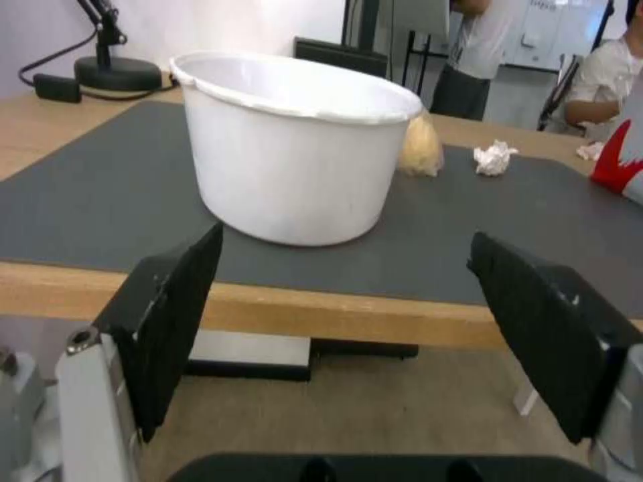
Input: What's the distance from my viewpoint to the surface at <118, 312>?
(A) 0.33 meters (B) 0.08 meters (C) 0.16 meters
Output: B
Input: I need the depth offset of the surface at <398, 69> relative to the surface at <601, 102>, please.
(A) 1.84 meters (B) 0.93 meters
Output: B
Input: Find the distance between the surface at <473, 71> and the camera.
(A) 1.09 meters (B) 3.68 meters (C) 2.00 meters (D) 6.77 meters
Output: C
